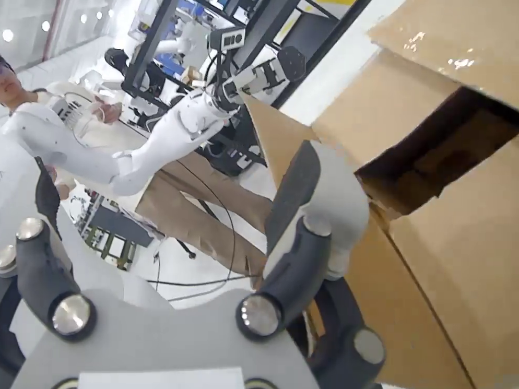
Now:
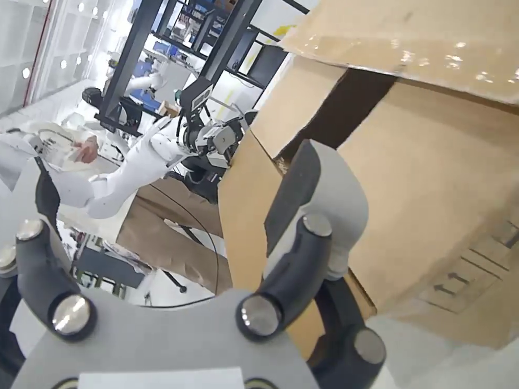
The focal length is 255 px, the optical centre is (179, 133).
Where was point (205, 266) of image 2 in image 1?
[221, 242]
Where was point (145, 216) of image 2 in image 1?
[165, 189]
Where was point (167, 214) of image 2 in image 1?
[187, 189]
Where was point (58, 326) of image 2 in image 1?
on the gripper
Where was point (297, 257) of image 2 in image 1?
on the gripper
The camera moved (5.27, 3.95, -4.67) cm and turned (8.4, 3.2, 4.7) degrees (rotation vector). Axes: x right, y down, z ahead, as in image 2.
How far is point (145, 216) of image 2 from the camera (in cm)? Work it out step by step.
Match in image 1: (165, 189)
Lens distortion: small
Corrected for the turn = (165, 189) rotated by (-8.4, -3.2, -4.7) degrees = (156, 232)
Shift in y = 232 − 216 = 16 px
Pixels from centre = 232 − 133 = 99 px
Depth = (focal length × move down − pixels from centre × move ahead) ÷ shift = (255 × 3.95 − 99 × (-4.67)) ÷ 16 = (1007.25 − (-462.33)) ÷ 16 = 1469.58 ÷ 16 = 91.8 cm
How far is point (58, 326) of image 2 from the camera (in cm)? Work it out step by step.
Match in image 1: it moves with the camera, so can't triangulate
Depth ≈ 5.3 cm
